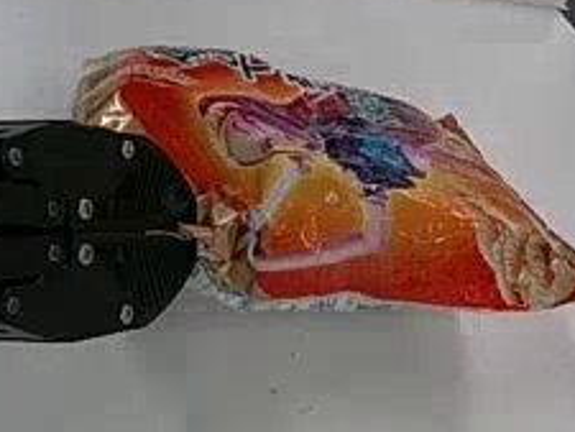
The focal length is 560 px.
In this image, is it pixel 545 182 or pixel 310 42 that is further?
pixel 310 42

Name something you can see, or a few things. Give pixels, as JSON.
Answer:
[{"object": "snack bag", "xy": [369, 205]}]

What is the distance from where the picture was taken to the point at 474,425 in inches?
9.51

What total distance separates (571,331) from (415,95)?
192 mm

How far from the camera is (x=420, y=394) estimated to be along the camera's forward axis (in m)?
0.247

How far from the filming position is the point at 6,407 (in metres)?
0.214

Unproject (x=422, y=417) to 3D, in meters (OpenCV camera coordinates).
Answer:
(0.061, 0.090, 0.240)

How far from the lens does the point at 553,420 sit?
24.9cm

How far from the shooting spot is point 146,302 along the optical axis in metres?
0.187

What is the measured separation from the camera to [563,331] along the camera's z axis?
284 mm

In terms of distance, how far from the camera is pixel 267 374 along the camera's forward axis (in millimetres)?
240

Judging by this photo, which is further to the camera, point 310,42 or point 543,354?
point 310,42

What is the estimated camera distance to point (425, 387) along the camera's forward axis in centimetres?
25.0

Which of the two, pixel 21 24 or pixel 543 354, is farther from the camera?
pixel 21 24

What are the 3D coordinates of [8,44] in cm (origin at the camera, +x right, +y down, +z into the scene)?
(-15.3, -9.6, 33.6)

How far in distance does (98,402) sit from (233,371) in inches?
2.05

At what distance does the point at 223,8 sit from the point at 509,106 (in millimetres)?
222

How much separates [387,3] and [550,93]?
0.155m
